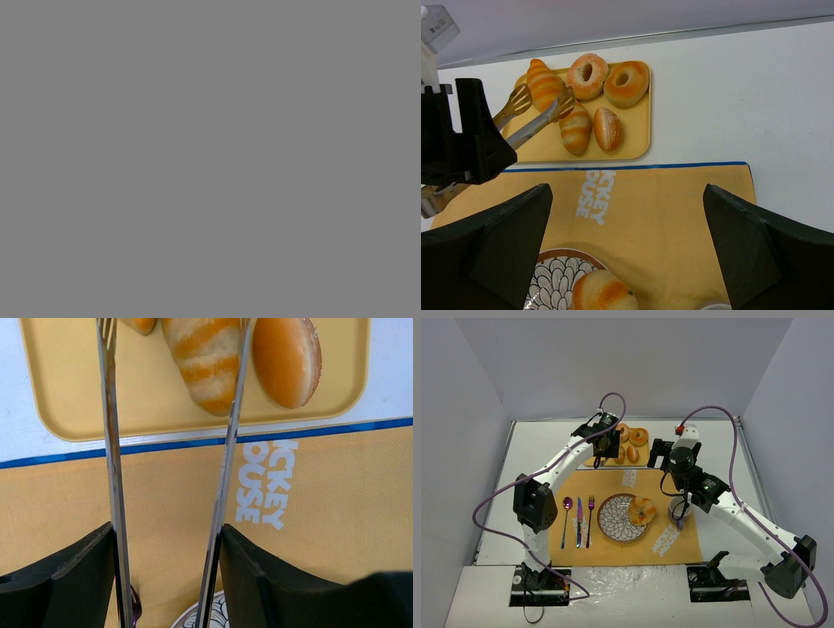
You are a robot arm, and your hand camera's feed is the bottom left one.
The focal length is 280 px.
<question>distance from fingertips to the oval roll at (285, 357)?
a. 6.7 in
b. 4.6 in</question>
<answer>a</answer>
